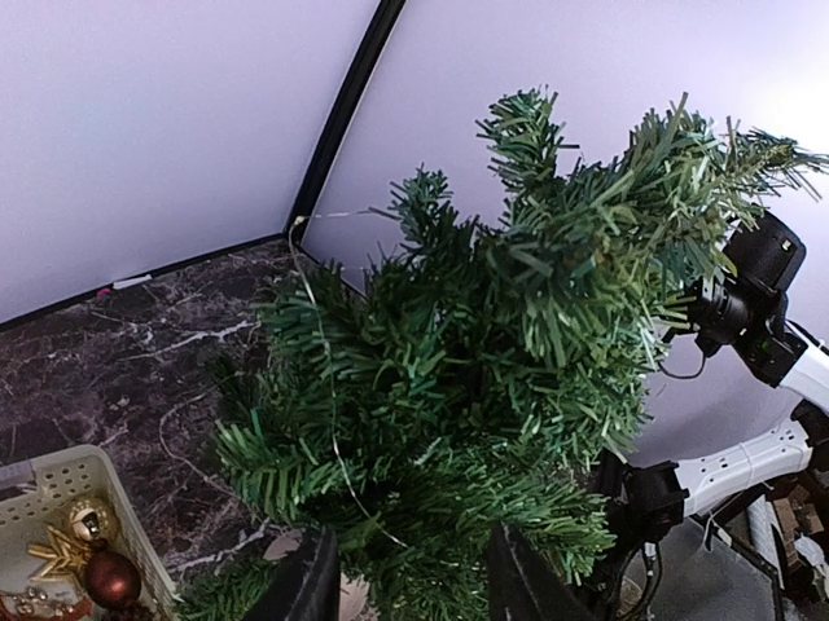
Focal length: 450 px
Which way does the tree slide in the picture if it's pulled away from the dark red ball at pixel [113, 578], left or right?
right

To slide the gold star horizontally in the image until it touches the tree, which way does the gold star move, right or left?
right

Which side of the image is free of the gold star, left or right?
right

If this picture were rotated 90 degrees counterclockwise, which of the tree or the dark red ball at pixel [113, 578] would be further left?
the tree

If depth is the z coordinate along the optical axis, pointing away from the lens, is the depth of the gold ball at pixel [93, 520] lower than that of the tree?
no

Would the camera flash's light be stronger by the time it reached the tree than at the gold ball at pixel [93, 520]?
yes

